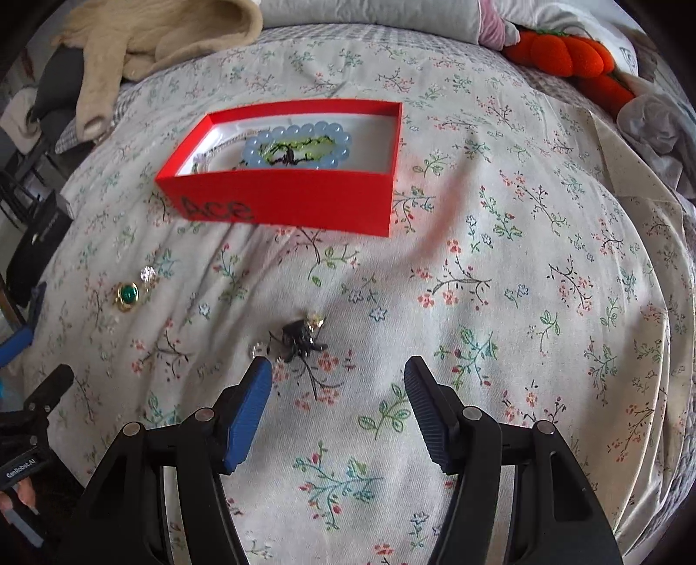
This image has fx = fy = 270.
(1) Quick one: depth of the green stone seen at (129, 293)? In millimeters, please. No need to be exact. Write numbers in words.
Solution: One hundred seventy millimetres
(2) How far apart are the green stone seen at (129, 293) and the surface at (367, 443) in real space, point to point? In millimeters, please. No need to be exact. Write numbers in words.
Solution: Two hundred nine millimetres
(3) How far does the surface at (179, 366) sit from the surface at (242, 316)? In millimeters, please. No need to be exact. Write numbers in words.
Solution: Fifty-nine millimetres
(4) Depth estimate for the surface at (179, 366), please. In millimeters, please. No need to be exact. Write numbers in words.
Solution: One hundred fifty-two millimetres
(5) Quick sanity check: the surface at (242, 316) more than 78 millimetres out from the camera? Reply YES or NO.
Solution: YES
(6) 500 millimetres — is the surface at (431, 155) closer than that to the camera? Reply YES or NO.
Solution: YES
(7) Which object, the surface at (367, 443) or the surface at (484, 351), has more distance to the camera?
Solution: The surface at (484, 351)
